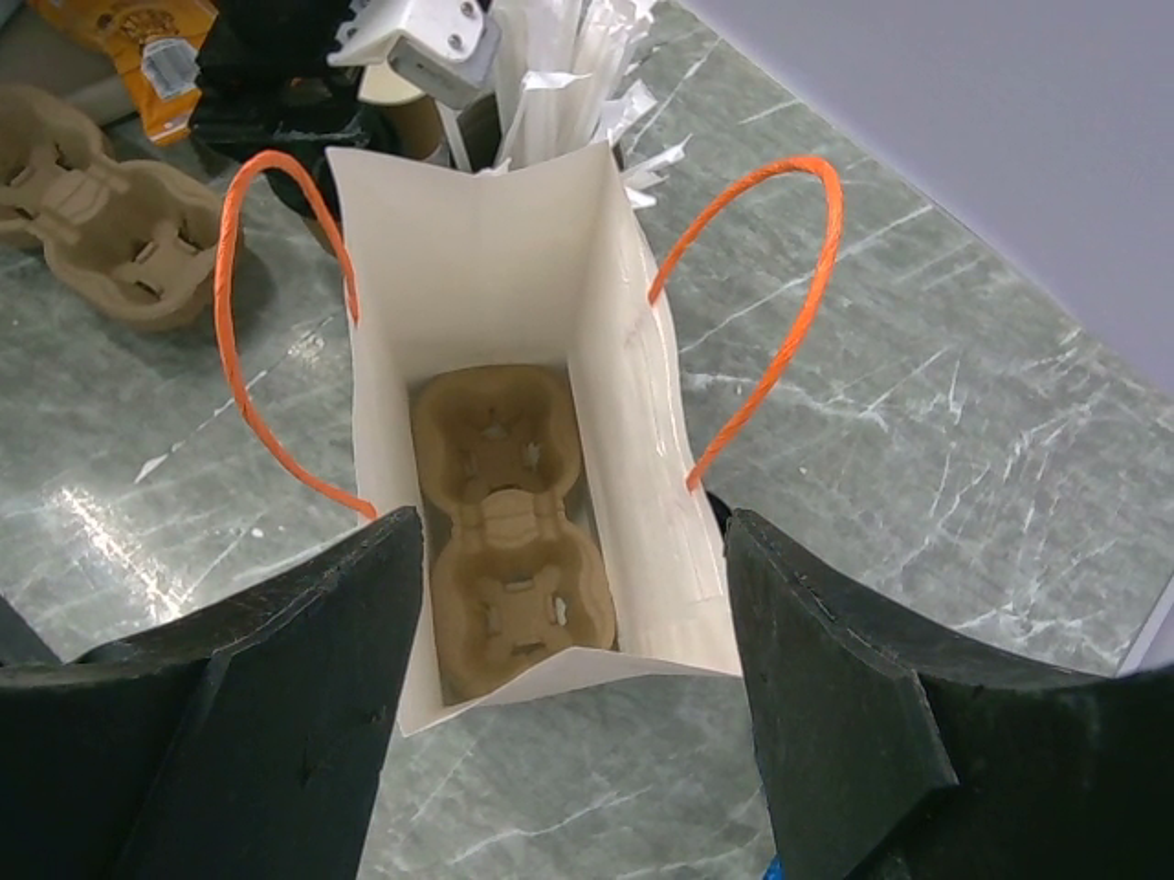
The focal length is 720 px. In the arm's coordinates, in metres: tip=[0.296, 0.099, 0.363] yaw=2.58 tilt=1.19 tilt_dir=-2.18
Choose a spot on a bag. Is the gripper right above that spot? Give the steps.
Bag: pixel (477, 259)
Spot straight below the gripper: (539, 624)
Gap right in the image: about -0.038 m
Gap up in the image: about 0.154 m
Image right, in the arm's axes = (cos(yaw), sin(yaw)) = (cos(2.58), sin(2.58)) = (-0.846, 0.533)
Image up, in the arm's axes = (-sin(yaw), cos(yaw)) = (-0.533, -0.846)
Move = gap right * image right + gap up * image up = -0.038 * (-0.846, 0.533) + 0.154 * (-0.533, -0.846) = (-0.050, -0.151) m
Goal = tip + move = (0.296, 0.099) + (-0.050, -0.151) = (0.246, -0.052) m
Length of the move = sqrt((-0.050)^2 + (-0.151)^2) = 0.159 m
Lined up (within 0.02 m)? 0.159 >= 0.02, so no
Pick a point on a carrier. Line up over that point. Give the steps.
Carrier: pixel (510, 534)
Spot straight below the gripper: (539, 624)
Gap right in the image: about -0.021 m
Gap up in the image: about 0.052 m
Image right, in the arm's axes = (cos(yaw), sin(yaw)) = (cos(2.58), sin(2.58)) = (-0.846, 0.533)
Image up, in the arm's axes = (-sin(yaw), cos(yaw)) = (-0.533, -0.846)
Move = gap right * image right + gap up * image up = -0.021 * (-0.846, 0.533) + 0.052 * (-0.533, -0.846) = (-0.010, -0.055) m
Goal = tip + move = (0.296, 0.099) + (-0.010, -0.055) = (0.286, 0.044) m
Length of the move = sqrt((-0.010)^2 + (-0.055)^2) = 0.056 m
Lined up to begin with (within 0.02 m)? 0.056 >= 0.02, so no
